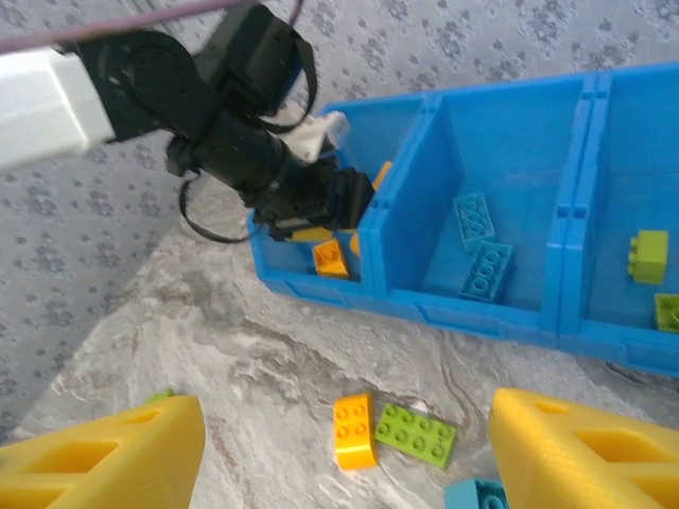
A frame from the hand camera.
If the long blue three-compartment plastic bin at (571,156) were knocked straight sideways toward the farther of the photo's left and right edges, which edge would it head for, left or right?
A: left
B: right

A

If one sentence says the long blue three-compartment plastic bin at (571,156) is not left of centre and another says the long blue three-compartment plastic bin at (571,156) is not right of centre, which sentence is correct, the second or the first?
A: the first
B: the second

A

Taking x to grow rightward, would the offset dx = x_centre - x_object for the blue brick at (484,283) be positive or negative?
A: positive
B: negative

B

